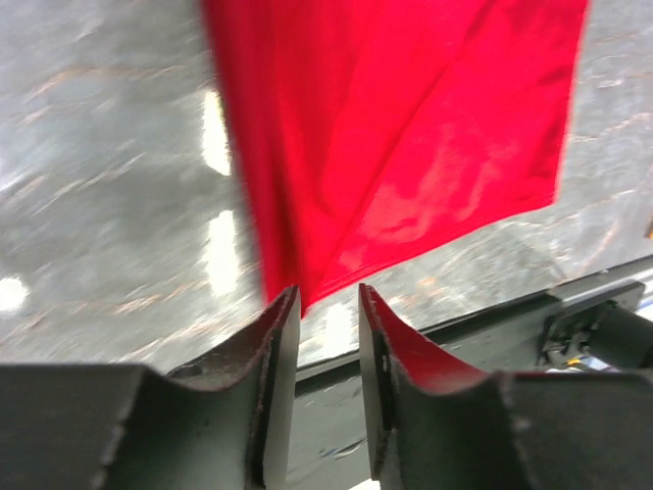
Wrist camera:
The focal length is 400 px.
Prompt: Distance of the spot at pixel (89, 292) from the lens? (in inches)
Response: 6.4 in

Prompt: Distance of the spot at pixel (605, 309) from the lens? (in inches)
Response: 16.8 in

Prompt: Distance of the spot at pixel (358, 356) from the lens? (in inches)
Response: 10.6 in

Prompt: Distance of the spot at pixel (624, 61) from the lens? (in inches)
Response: 11.7 in

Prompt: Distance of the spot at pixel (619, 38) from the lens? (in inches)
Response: 11.2 in

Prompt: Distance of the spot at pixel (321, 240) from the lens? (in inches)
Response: 8.3 in

